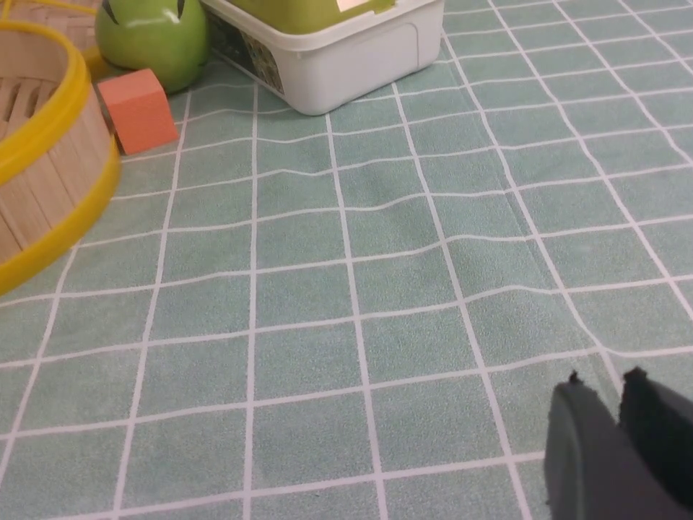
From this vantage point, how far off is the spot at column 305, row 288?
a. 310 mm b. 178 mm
a.
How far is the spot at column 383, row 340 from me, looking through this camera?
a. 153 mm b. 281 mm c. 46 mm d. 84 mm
b.
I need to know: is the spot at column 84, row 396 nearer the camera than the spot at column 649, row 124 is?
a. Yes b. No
a.
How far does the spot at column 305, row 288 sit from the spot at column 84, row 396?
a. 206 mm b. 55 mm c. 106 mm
c.
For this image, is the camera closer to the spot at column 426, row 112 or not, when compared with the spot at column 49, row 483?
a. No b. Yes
a.
